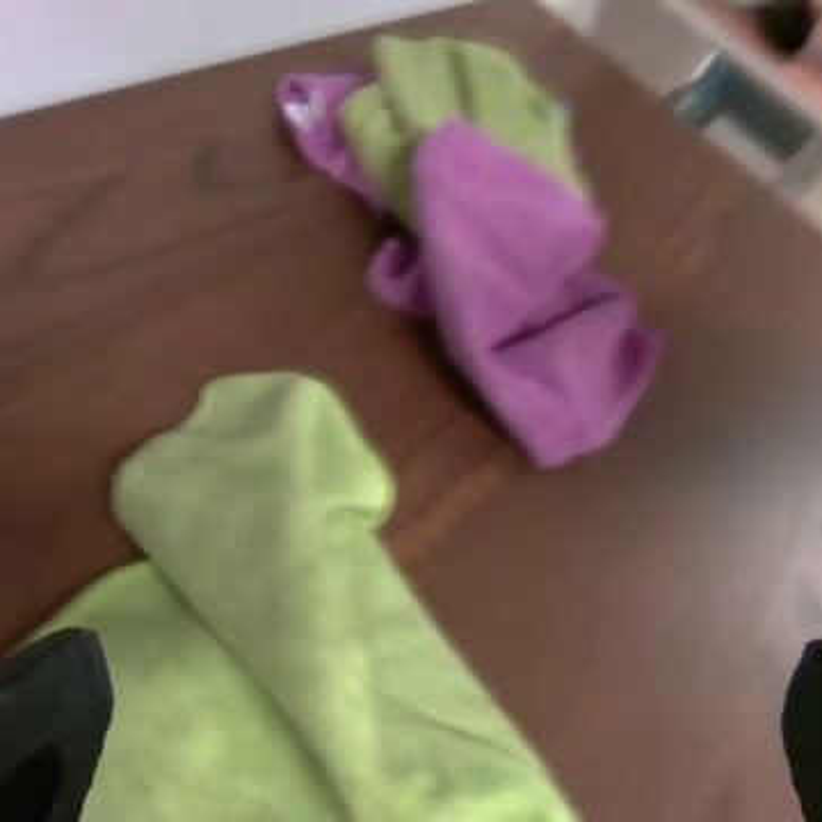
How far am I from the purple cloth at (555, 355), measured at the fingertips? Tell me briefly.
13.3 in.
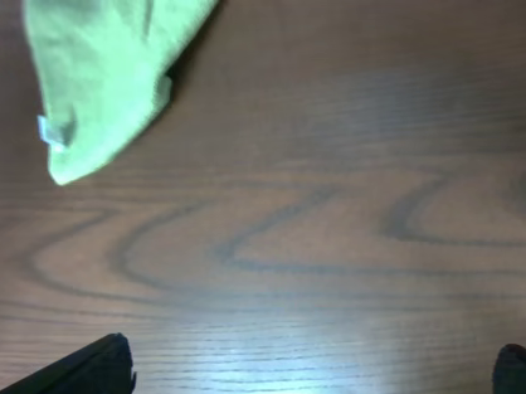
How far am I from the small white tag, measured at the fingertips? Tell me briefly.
14.4 in.
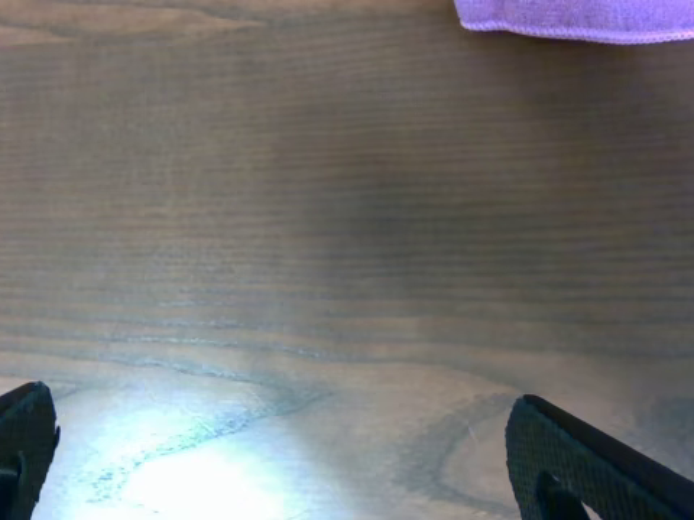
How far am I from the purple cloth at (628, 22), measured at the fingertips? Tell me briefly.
9.2 in.
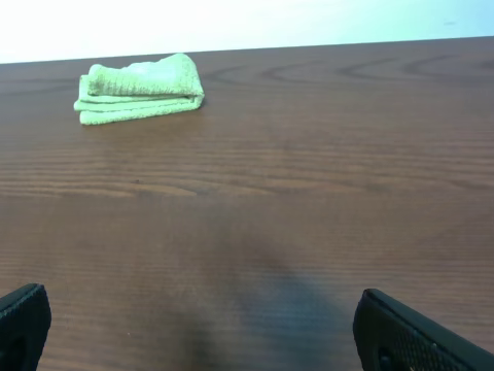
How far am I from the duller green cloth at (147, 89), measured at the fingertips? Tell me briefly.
14.8 in.
